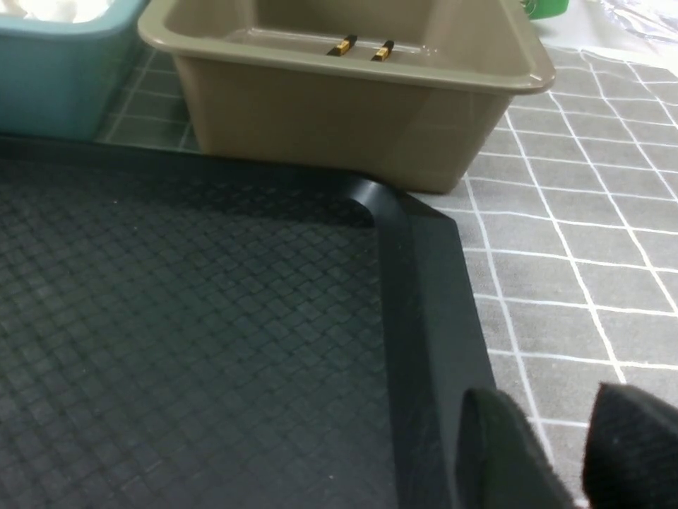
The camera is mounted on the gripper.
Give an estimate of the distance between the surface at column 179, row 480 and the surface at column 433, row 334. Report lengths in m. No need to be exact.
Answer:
Close to 0.12 metres.
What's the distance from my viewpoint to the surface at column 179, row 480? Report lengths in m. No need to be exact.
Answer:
0.24 metres.
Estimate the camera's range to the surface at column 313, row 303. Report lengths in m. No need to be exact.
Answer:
That's 0.32 metres.
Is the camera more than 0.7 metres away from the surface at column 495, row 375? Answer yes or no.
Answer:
no
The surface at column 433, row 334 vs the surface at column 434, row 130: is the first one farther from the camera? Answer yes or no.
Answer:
no
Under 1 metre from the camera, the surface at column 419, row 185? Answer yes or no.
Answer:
yes
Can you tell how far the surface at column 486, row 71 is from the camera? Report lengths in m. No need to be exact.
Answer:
Approximately 0.45 metres.
